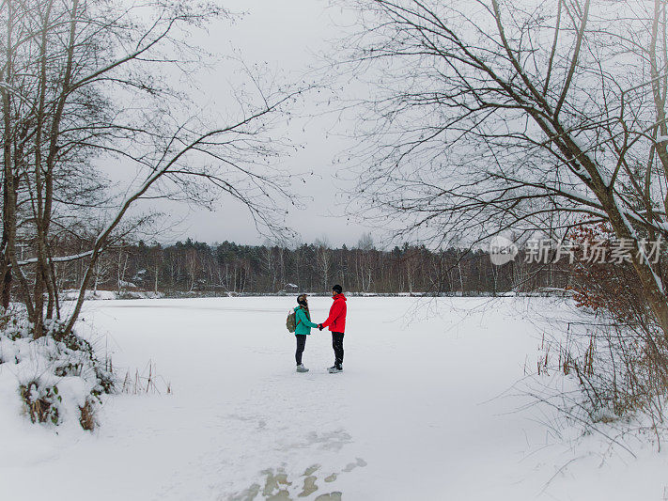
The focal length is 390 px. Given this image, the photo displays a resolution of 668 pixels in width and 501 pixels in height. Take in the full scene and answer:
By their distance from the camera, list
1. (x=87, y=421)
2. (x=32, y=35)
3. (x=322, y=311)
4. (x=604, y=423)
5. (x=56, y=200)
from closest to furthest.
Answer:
(x=604, y=423), (x=87, y=421), (x=32, y=35), (x=56, y=200), (x=322, y=311)

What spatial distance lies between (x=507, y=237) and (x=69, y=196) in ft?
26.0

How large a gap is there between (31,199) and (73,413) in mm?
3623

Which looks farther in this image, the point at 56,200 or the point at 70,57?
the point at 56,200

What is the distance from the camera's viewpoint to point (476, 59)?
3.79 meters

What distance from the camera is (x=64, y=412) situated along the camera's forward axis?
3793mm

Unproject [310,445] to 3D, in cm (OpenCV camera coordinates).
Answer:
(-25, 202, 402)

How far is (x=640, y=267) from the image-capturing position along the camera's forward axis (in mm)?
3836

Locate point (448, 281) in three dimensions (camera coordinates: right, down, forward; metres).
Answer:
(1.29, 0.35, 4.43)

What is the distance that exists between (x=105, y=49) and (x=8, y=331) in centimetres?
415

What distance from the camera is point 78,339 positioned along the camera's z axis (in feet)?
19.3

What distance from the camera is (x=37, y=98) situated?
5.62m

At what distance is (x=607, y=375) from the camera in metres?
4.57

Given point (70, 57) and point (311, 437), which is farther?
point (70, 57)

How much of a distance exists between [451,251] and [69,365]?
4833mm

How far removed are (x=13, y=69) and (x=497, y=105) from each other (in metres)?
6.89

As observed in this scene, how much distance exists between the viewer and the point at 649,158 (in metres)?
4.44

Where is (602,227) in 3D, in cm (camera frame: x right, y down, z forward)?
(475, -40, 701)

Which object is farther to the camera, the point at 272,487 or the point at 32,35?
the point at 32,35

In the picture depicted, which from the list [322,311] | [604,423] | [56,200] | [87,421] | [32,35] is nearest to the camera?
[604,423]

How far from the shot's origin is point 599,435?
116 inches

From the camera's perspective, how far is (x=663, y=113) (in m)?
4.36

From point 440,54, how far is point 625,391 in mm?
3448
